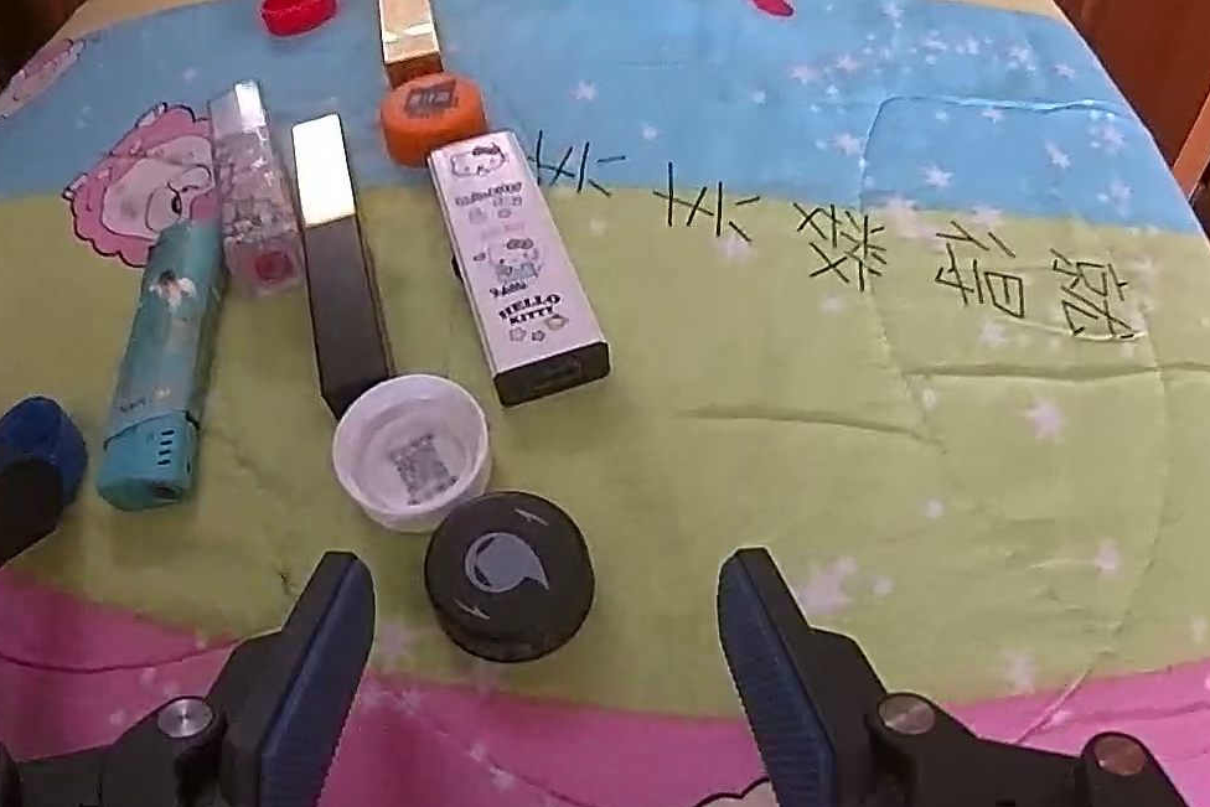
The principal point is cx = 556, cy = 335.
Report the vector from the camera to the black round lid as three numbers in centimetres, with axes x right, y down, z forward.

(-0.8, 3.3, 12.7)

